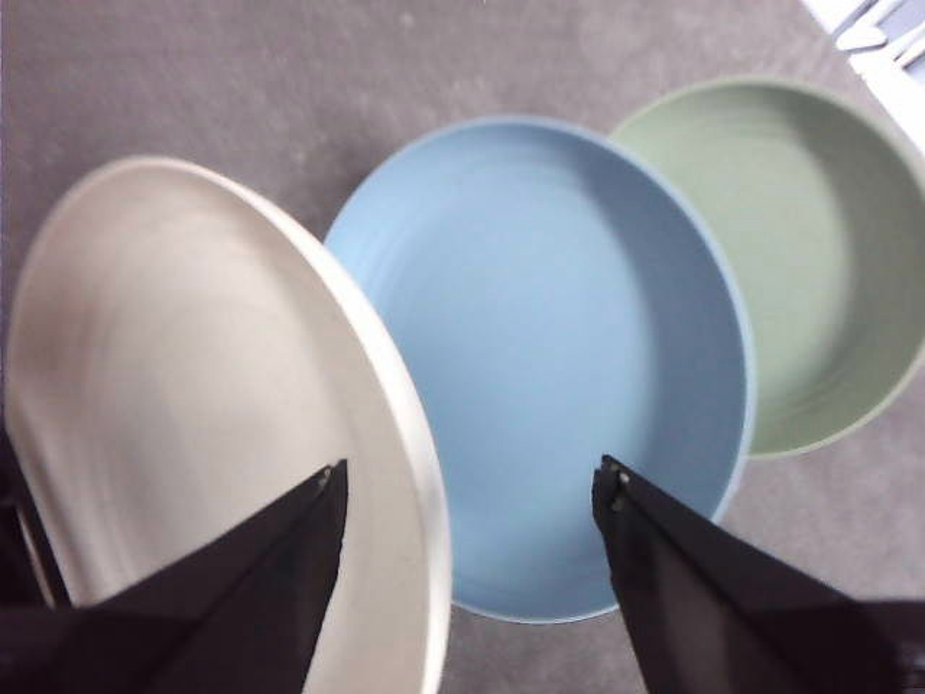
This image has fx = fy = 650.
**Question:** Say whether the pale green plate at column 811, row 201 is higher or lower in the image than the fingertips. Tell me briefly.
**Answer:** The pale green plate at column 811, row 201 is higher in the image.

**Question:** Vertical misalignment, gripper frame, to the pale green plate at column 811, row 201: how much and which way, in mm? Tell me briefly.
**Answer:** Approximately 24 millimeters up.

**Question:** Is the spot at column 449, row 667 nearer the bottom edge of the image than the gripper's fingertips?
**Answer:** Yes.

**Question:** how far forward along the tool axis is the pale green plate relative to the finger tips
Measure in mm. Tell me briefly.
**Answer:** Close to 224 millimeters.

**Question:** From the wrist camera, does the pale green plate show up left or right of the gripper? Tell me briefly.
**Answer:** Looks like right.

